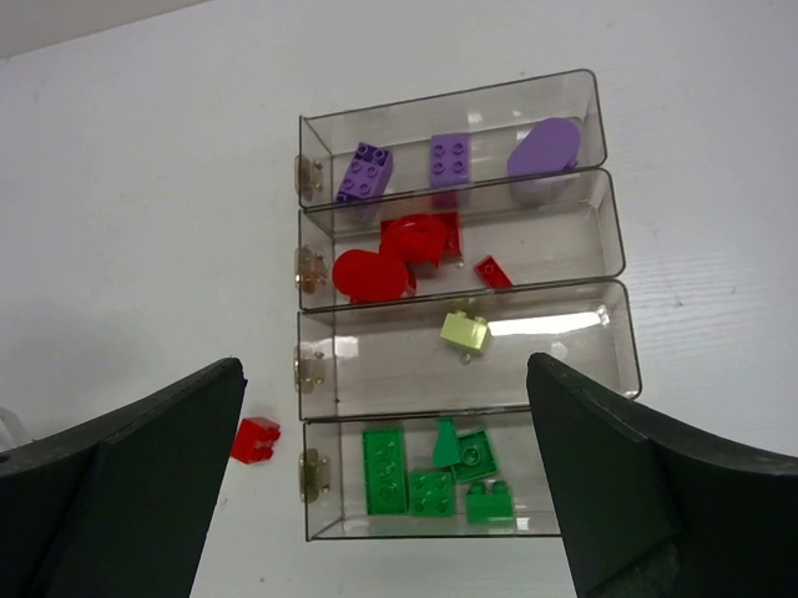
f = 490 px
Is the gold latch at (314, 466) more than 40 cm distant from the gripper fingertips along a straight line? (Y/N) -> N
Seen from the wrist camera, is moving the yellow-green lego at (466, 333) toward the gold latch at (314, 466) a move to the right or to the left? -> left
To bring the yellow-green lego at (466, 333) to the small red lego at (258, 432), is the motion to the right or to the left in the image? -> left
